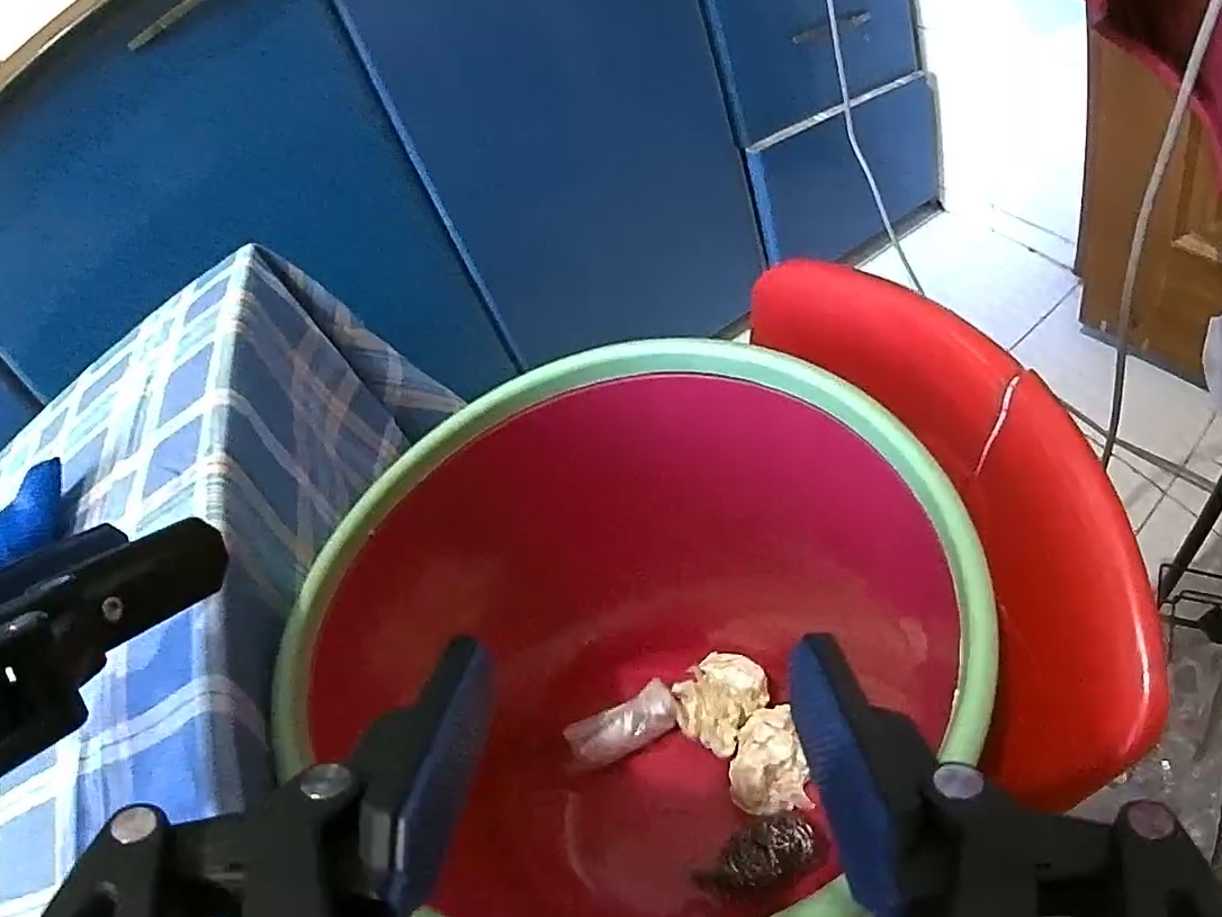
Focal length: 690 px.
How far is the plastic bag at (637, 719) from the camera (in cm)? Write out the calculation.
Real size ≈ 7.3 cm
Edges: (572, 756), (675, 699)
Size in pixels = √((675 - 572)² + (756 - 699)²) = 118 px
Distance from the camera = focal length · real size / size in pixels = 690 · 7.3 / 118 = 42.7 cm
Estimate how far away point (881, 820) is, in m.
0.072
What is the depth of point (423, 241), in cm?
66.6
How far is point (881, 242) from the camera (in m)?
1.036
